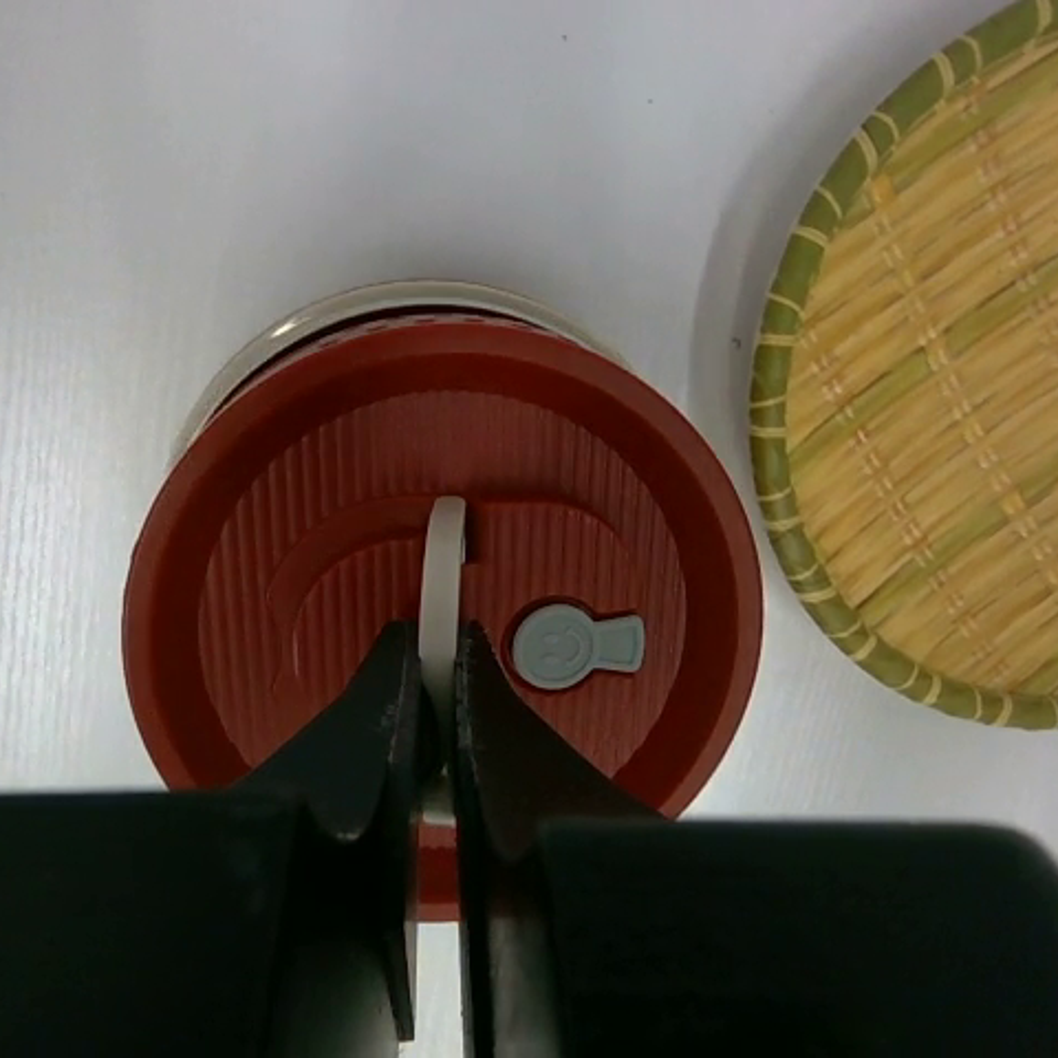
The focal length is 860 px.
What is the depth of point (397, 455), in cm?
14.7
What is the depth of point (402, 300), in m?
0.199
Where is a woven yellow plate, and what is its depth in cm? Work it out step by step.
Pixel: (937, 391)
Opposite edges: (935, 56), (935, 706)
Span in the image = 706 - 56 = 650 px
True span ≈ 15.2 cm
Depth = focal length × true span / span in the image = 860 × 15.2 / 650 = 20.1 cm
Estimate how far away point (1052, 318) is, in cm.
21.0
